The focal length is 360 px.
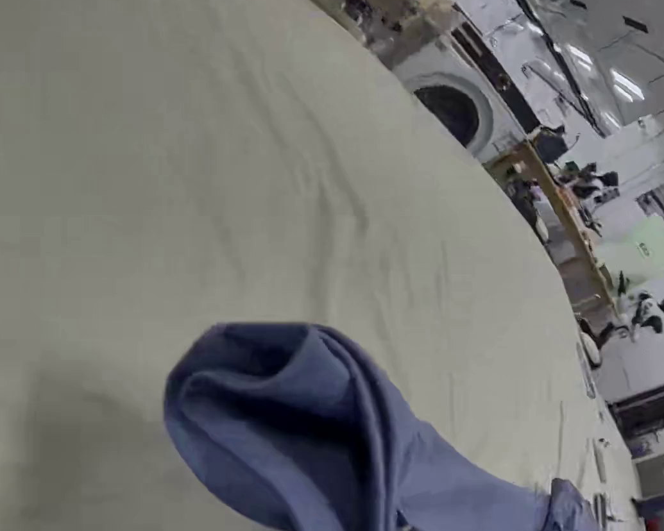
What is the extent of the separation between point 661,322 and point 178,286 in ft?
15.63

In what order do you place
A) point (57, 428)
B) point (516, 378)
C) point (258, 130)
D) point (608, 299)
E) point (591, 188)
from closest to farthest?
1. point (57, 428)
2. point (258, 130)
3. point (516, 378)
4. point (608, 299)
5. point (591, 188)

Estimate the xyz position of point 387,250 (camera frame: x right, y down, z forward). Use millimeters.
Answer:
(56, -16, 376)

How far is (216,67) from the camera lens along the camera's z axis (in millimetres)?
319

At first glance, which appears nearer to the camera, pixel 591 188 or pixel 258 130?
pixel 258 130

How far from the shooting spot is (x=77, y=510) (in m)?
0.10

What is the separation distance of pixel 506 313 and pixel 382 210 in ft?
1.05

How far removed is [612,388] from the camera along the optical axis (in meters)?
3.85

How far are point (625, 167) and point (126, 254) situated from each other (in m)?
7.76

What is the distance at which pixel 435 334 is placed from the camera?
370 millimetres

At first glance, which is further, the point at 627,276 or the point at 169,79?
the point at 627,276

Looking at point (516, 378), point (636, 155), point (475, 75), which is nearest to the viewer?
point (516, 378)

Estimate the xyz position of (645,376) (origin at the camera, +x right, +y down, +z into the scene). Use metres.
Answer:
(4.221, 1.258, 3.552)

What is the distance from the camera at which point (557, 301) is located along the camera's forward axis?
40.85 inches

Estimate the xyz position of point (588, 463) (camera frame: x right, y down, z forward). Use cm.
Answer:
(59.2, 42.4, 60.8)

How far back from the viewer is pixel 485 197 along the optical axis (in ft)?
2.98

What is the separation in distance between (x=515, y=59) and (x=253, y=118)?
8.72m

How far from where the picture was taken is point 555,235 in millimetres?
4746

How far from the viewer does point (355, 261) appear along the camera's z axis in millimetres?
324

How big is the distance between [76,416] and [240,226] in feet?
0.52

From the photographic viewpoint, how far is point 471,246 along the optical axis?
59.2 cm

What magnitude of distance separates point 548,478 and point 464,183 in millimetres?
623

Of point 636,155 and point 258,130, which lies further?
point 636,155
